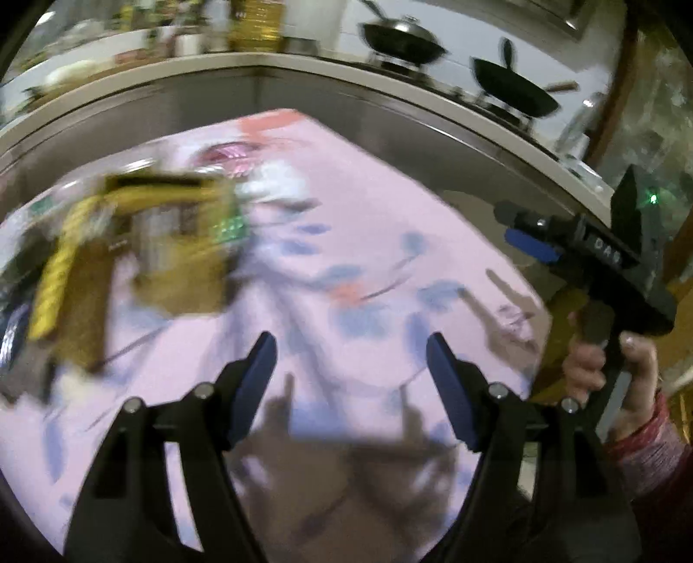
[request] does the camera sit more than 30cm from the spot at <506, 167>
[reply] yes
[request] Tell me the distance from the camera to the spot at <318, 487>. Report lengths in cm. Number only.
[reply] 11.8
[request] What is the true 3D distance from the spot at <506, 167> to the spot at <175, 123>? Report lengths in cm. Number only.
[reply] 83.2
